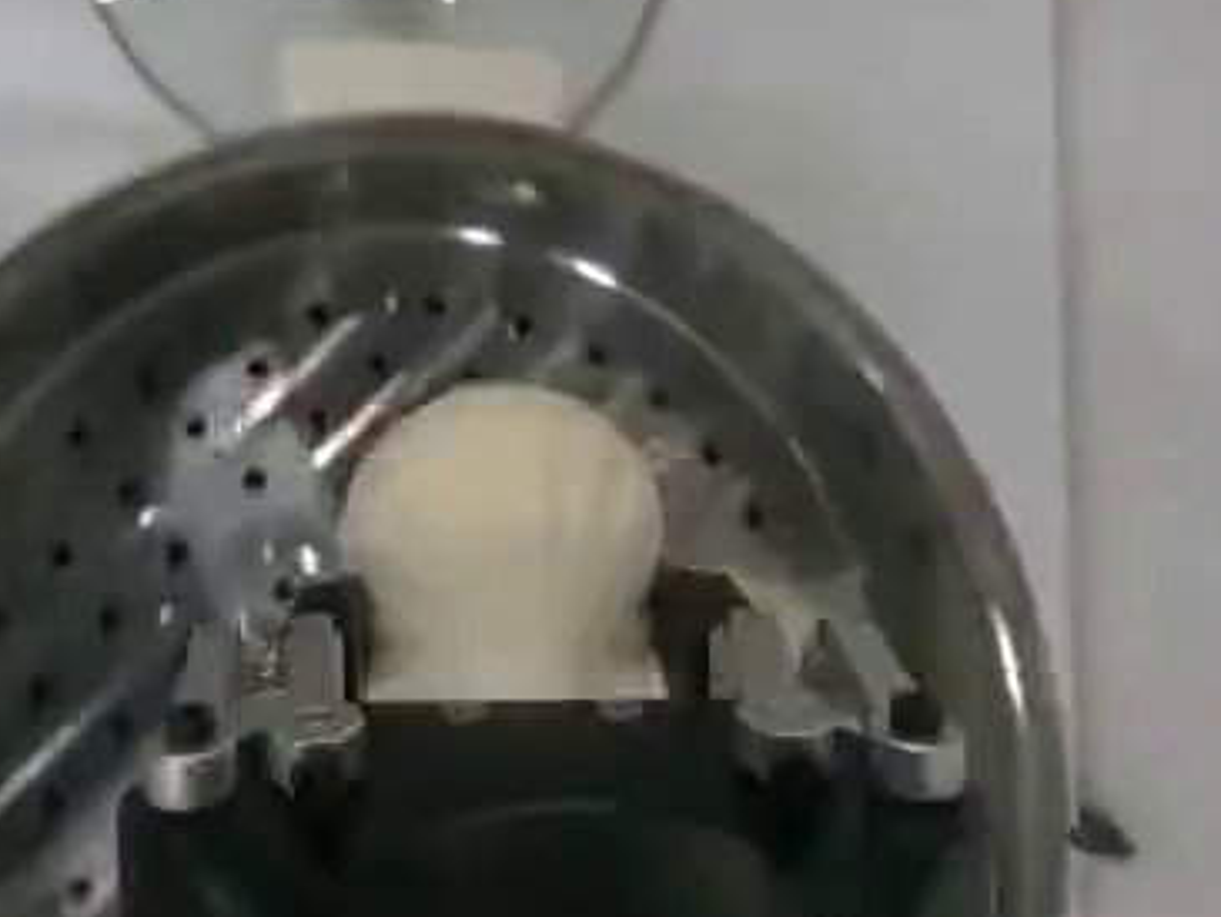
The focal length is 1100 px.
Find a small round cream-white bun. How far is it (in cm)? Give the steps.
Pixel: (506, 533)
Edges: (339, 542), (664, 542)
Size in pixels = 664 - 339 = 325 px
Physical size ~ 6.1 cm
Distance from the camera = focal length * physical size / size in pixels = 1100 * 6.1 / 325 = 20.6 cm
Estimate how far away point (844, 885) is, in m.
0.104
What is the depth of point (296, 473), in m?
0.318
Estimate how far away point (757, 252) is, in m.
0.269
